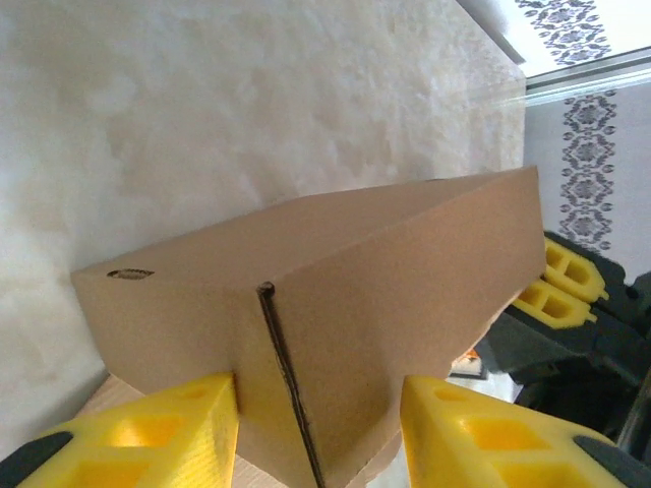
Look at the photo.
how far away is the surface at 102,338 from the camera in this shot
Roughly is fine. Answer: Roughly 17 cm
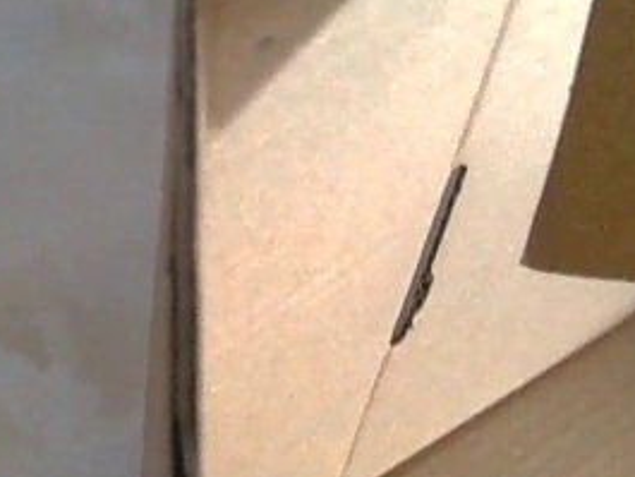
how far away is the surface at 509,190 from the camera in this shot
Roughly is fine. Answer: Roughly 15 cm
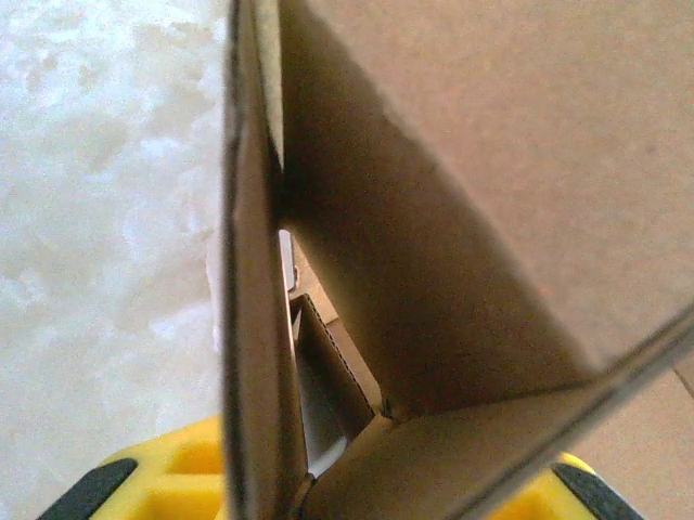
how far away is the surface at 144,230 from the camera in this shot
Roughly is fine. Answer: Roughly 19 cm
